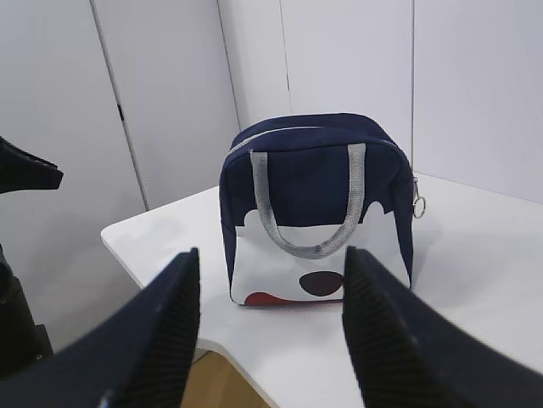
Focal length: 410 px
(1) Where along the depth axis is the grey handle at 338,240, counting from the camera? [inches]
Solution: 17.5 in
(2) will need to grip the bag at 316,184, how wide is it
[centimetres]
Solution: 24.0 cm
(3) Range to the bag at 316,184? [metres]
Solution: 0.467 m
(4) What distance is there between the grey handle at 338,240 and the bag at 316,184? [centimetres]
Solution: 6.7 cm
